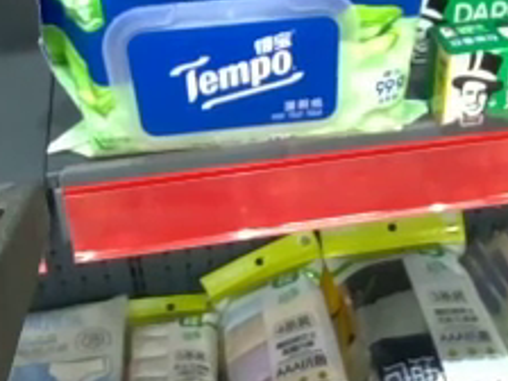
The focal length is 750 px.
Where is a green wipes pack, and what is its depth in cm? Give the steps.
Position in the image: (232, 35)
Edge pixels: (47, 50), (417, 14)
Span in the image = √((417 − 47)² + (50 − 14)²) = 372 px
True span ≈ 14.2 cm
Depth = focal length × true span ÷ span in the image = 750 × 14.2 ÷ 372 = 28.6 cm
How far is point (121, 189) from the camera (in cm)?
30.3
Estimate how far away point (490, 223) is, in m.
0.77
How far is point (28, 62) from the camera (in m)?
0.42
